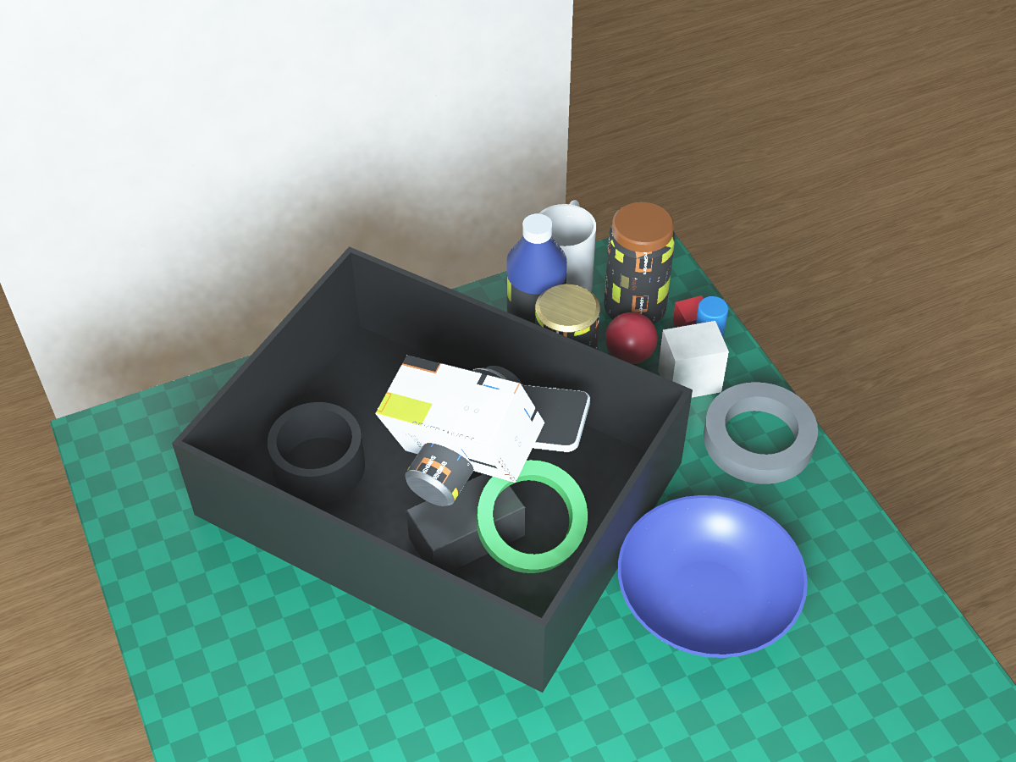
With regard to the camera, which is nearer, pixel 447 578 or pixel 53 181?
pixel 447 578

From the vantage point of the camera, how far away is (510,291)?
1475 millimetres

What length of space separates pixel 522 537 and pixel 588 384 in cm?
17.0

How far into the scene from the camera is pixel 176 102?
1.60 meters

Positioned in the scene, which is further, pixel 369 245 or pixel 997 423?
pixel 997 423

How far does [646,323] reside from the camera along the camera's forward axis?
1498 mm

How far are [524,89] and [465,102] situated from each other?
0.08 meters

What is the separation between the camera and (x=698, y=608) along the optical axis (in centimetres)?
133.1

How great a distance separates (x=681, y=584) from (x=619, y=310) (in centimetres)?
34.1

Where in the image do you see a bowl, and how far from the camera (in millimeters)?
(712, 576), 1353 millimeters

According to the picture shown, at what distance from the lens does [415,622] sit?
131.5cm

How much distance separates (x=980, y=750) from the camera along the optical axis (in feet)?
4.07

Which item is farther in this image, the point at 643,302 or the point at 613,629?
the point at 643,302

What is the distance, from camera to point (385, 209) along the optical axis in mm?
1868

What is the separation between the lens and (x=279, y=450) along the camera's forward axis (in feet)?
4.66

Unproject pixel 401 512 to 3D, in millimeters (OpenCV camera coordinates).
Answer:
(-107, 133, 1403)

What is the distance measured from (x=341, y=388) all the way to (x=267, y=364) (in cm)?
12.0

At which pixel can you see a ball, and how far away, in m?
(631,338), 1.489 m

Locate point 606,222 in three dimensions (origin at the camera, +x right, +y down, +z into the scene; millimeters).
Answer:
(195, -314, 2757)
